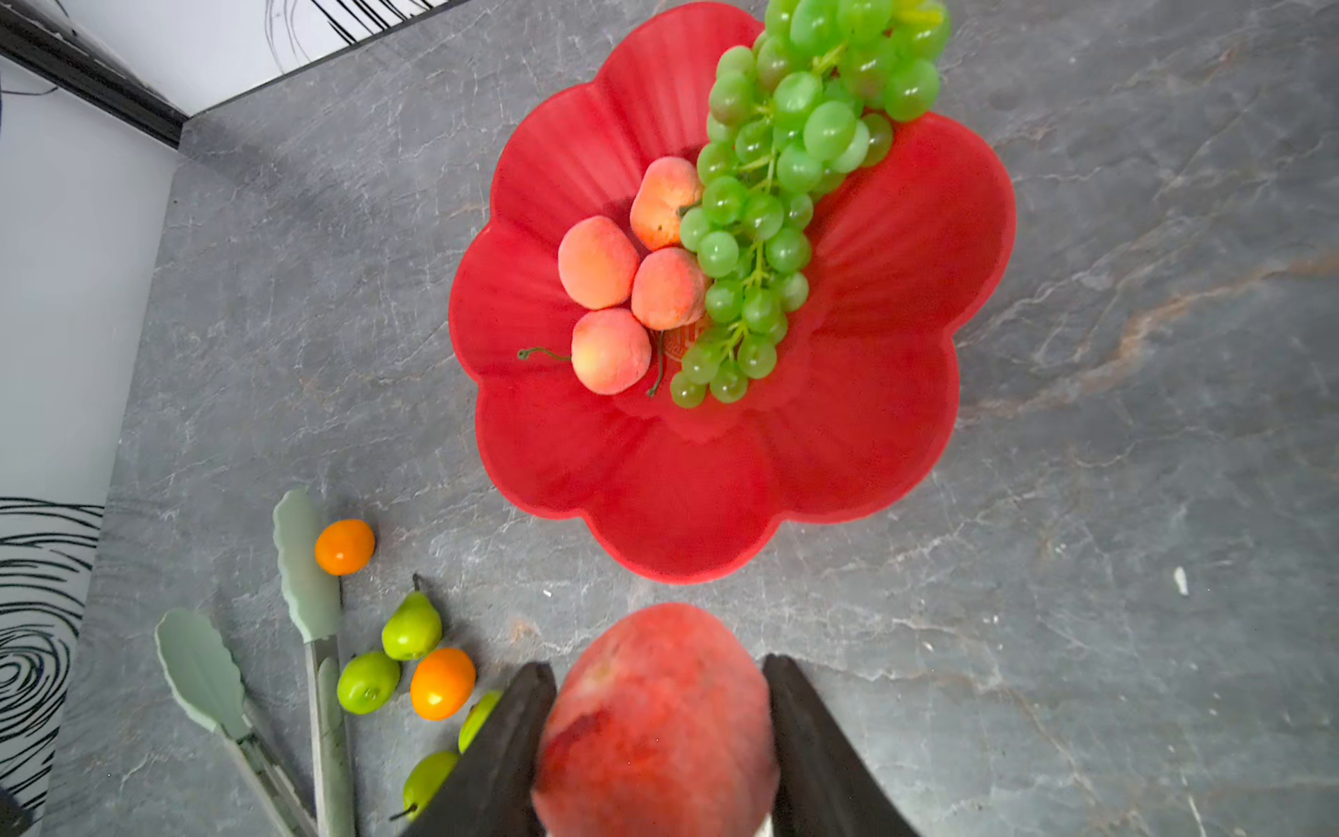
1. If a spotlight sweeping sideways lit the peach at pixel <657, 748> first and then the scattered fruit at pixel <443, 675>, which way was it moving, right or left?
left
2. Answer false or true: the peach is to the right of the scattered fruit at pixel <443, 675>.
true
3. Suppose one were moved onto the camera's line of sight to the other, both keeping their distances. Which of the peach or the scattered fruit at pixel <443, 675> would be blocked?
the scattered fruit
